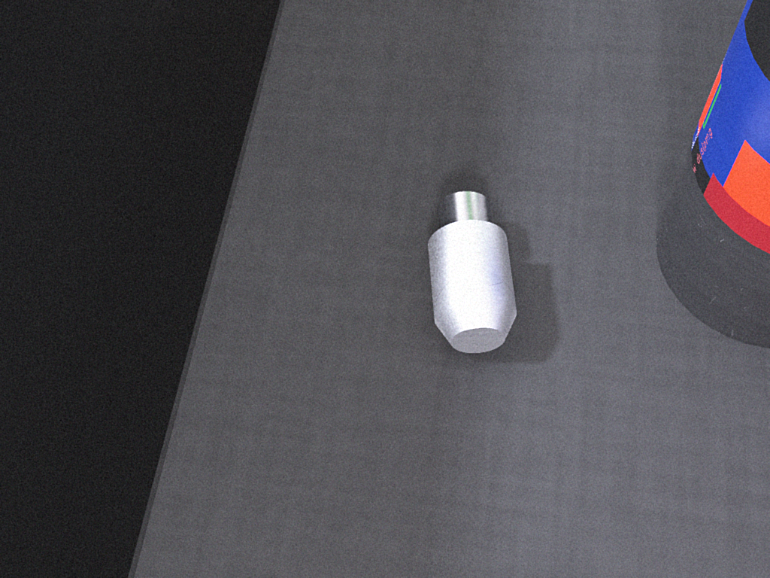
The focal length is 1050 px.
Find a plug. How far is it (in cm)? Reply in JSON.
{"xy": [471, 275], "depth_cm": 26.6}
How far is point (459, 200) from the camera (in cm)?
28.3
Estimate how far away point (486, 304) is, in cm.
26.3
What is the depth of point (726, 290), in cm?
26.7
